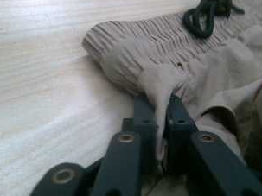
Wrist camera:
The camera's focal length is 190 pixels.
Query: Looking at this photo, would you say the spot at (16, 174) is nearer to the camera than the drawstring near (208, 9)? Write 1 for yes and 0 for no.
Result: 1
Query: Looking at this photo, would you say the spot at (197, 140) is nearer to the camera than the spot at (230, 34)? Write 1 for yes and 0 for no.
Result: 1
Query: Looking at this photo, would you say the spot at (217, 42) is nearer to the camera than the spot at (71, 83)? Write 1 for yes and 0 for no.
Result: 0
